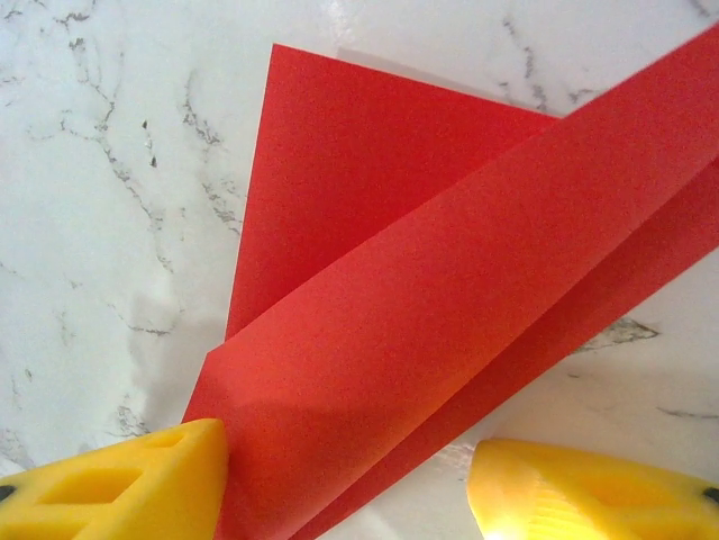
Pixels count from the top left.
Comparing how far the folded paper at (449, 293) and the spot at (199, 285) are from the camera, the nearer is the folded paper at (449, 293).
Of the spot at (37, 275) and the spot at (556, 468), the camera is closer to the spot at (556, 468).
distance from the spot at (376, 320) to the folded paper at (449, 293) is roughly 15 mm
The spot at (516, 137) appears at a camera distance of 75 mm.
